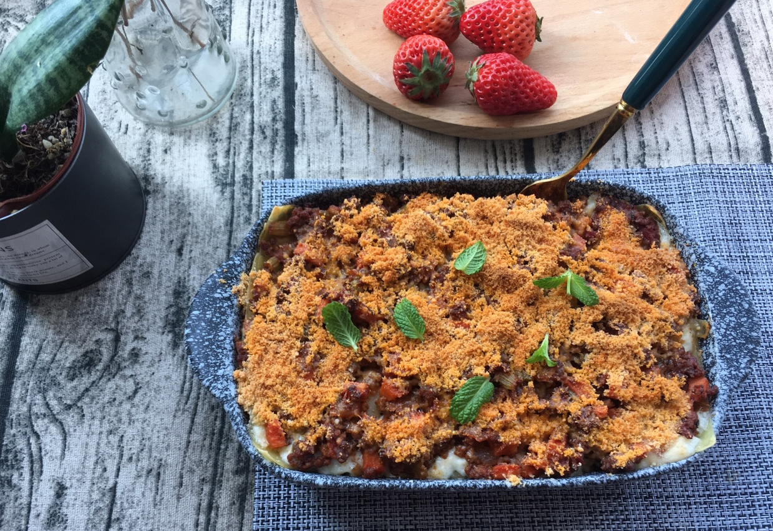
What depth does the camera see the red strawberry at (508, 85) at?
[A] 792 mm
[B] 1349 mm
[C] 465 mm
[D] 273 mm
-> C
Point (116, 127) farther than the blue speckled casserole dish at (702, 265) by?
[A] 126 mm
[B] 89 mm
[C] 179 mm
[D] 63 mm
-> A
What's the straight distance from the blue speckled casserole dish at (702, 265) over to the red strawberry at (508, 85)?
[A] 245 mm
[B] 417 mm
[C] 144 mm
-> C
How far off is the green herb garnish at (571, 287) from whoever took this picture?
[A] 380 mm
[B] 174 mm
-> A
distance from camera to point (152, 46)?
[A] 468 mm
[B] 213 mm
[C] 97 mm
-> A
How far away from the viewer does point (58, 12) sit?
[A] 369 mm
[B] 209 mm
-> A
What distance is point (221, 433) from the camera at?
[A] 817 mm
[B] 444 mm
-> B
